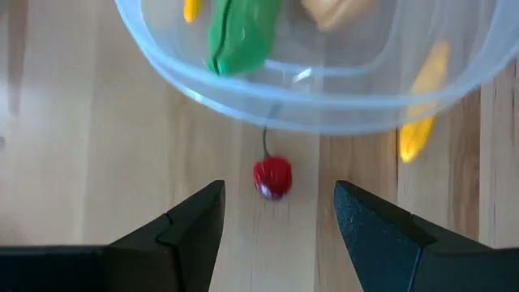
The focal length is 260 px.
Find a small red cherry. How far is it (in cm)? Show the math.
Position in the image: (272, 176)
Edge pixels: (253, 177), (282, 157)
Span in pixels = sqrt((282 - 253)**2 + (177 - 157)**2) = 35 px
Actual span ~ 1.9 cm
Depth = focal length * actual span / span in pixels = 260 * 1.9 / 35 = 14.1 cm
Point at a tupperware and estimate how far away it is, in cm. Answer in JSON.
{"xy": [340, 96], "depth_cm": 14.6}
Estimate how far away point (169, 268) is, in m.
0.056
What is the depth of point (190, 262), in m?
0.067
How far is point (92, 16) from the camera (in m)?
0.155
